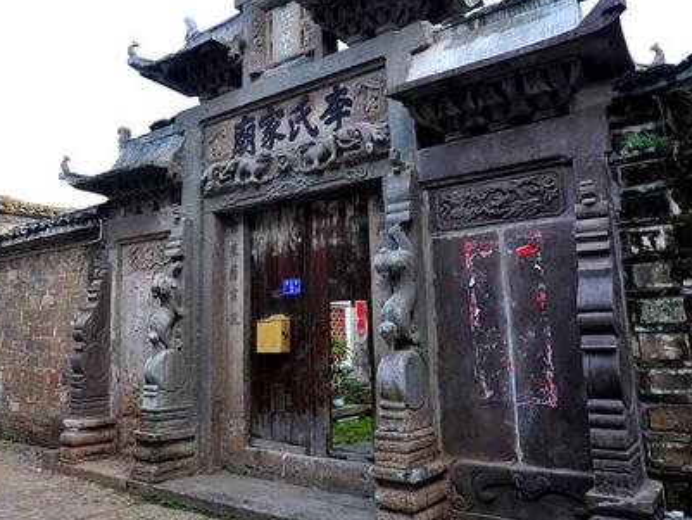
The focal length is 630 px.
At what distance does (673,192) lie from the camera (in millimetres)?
4399

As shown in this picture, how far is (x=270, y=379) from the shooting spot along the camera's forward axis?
21.2ft

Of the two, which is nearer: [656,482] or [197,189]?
[656,482]

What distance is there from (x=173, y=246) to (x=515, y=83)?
12.7ft

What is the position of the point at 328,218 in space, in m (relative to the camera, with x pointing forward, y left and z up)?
(6.20, 0.18, 0.42)

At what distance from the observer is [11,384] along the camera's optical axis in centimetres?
968

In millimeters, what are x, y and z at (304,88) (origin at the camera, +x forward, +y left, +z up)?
(6146, 417, 1698)

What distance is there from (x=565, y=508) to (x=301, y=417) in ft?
8.18

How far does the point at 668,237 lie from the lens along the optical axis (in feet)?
14.4

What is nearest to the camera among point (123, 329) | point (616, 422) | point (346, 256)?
point (616, 422)

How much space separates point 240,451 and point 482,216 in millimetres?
3423

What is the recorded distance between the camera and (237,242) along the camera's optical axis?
267 inches

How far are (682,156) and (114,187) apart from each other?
6.02 metres

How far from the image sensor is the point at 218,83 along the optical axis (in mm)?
6974

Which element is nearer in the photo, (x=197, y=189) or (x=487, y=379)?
(x=487, y=379)

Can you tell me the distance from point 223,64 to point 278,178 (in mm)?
1666

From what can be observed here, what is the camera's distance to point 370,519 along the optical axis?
5008mm

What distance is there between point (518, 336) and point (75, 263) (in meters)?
6.59

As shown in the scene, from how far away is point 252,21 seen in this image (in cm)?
669

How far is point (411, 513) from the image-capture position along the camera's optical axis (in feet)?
14.9

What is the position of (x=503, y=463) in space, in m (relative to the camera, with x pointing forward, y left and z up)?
(4.82, -1.09, -1.43)

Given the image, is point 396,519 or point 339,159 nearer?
point 396,519

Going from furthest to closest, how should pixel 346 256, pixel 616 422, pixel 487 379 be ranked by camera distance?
pixel 346 256 → pixel 487 379 → pixel 616 422
